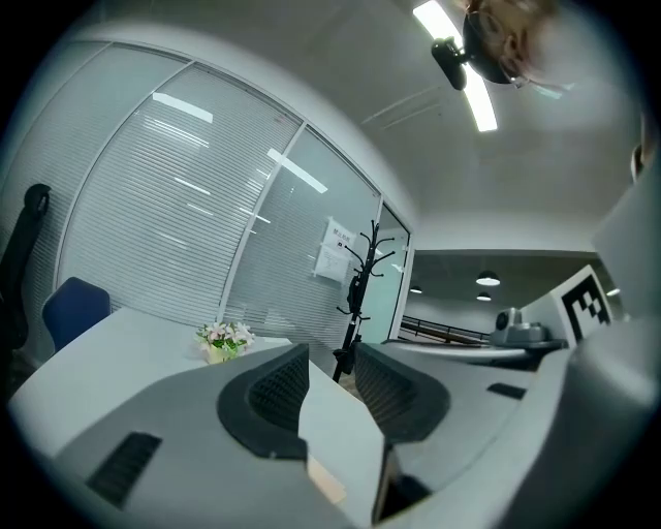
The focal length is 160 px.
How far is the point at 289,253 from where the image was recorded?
3.304 feet

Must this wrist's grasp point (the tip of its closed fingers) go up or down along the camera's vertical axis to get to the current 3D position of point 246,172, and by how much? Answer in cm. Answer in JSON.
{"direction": "up", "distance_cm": 61.5}

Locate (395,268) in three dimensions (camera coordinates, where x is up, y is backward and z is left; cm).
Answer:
(-4.9, -194.1, -81.7)

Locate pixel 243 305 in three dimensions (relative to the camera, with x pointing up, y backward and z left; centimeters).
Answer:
(-24.2, -82.7, 52.4)

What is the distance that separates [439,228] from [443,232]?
104 mm

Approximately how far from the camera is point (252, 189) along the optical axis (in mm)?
829

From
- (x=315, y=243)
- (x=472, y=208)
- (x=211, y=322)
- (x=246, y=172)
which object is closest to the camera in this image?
(x=211, y=322)

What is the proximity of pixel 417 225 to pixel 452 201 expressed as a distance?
2.260 feet

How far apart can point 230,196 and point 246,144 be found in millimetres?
381

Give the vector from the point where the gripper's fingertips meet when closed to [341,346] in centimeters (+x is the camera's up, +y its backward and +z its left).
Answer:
(-70.0, -121.2, -7.5)

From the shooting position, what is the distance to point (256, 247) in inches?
34.31

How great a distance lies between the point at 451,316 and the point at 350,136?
6154mm

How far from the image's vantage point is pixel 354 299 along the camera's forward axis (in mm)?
1039

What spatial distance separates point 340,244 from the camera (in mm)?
1260

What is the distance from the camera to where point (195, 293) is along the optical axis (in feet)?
2.152

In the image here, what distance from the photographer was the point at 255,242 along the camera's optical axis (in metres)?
0.866

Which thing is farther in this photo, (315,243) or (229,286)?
(315,243)

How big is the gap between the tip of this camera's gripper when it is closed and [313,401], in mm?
532

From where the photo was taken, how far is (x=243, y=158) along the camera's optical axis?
76.9 centimetres

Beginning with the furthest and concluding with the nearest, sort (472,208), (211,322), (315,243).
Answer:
(472,208) → (315,243) → (211,322)

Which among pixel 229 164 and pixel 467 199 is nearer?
pixel 229 164

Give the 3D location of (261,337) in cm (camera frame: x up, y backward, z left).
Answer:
(-44.6, -85.1, 43.0)

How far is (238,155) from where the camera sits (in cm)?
74.6

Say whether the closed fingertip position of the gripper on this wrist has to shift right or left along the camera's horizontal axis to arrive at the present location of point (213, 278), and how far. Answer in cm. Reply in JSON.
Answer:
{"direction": "left", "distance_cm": 65.0}

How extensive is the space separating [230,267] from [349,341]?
867mm

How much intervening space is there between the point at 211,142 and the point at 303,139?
67.2 cm

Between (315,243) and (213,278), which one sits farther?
(315,243)
